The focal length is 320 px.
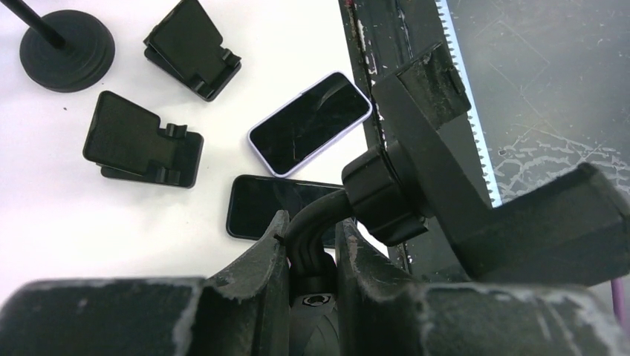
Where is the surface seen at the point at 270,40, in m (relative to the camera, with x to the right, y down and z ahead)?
(-0.066, -0.187, 0.430)

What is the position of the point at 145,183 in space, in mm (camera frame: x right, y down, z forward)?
(-213, 5, 390)

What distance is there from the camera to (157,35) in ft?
1.05

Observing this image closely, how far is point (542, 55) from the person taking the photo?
42.6 centimetres

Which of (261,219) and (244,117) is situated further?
(244,117)

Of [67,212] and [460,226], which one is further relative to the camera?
[67,212]

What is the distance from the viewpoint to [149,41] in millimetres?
318

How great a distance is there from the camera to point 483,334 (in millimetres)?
31

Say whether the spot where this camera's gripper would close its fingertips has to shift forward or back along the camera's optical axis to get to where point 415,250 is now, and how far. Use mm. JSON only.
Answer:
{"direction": "forward", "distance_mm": 228}

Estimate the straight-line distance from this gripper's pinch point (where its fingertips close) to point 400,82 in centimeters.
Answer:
7.6

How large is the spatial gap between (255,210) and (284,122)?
114 millimetres

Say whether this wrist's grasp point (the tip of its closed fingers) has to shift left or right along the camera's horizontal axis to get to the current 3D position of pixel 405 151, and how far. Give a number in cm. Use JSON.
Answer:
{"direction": "right", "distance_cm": 2.5}

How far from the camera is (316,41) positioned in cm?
43.1

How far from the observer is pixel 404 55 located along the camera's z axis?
0.43 m

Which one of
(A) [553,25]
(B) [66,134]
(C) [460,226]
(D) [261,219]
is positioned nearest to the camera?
(C) [460,226]

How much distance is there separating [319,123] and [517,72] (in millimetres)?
273

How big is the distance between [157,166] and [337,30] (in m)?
0.29

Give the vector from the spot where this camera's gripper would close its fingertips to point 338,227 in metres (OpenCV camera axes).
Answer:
(0.009, 0.001, -0.021)

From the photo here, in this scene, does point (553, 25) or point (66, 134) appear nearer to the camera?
point (66, 134)

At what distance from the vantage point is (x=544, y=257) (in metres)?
0.06

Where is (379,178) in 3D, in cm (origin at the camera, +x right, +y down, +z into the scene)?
(1.7, 0.0, 9.0)

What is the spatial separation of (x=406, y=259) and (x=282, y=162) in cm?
18.7

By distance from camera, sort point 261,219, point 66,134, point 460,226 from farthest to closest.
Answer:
point 66,134 → point 261,219 → point 460,226

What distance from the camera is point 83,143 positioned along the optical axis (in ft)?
1.31

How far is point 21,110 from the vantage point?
408mm

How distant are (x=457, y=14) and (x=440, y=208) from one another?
1.522 ft

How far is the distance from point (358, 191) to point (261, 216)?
29.5 cm
